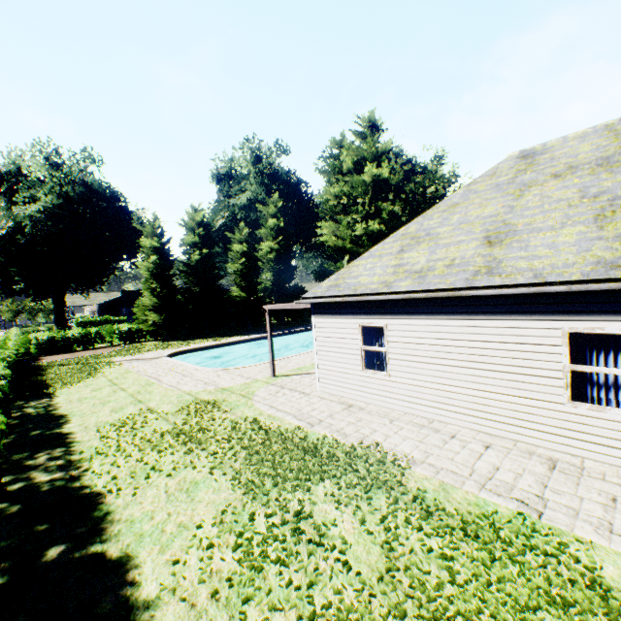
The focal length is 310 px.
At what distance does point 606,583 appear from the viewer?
11.6 ft

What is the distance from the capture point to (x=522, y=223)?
25.1 feet

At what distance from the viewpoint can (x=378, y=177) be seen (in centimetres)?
3597

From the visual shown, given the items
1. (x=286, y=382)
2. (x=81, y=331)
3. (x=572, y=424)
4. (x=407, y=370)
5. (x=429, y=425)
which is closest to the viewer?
(x=572, y=424)

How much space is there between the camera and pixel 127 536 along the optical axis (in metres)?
4.86

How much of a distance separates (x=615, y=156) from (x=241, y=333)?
29.2m

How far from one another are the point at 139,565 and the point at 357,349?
7.15 meters

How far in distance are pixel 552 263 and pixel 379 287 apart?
394 centimetres

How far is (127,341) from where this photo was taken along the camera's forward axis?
3066cm

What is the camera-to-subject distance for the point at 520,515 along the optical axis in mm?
4688

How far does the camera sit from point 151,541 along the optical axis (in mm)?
4699

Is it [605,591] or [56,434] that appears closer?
[605,591]

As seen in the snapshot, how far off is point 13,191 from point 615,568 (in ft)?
173

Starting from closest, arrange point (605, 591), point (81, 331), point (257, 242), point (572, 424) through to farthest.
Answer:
point (605, 591) < point (572, 424) < point (81, 331) < point (257, 242)

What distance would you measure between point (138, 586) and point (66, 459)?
5135 millimetres

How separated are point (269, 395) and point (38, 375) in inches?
611

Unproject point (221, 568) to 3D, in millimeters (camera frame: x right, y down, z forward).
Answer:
(-1187, 3445, 4152)

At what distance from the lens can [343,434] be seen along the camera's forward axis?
25.5 feet

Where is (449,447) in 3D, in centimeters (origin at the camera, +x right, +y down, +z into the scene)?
(303, 299, 677)

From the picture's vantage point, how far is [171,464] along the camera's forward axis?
693cm

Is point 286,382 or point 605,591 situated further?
point 286,382

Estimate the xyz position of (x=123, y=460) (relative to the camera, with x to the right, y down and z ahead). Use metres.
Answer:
(-4.37, 3.51, 7.27)
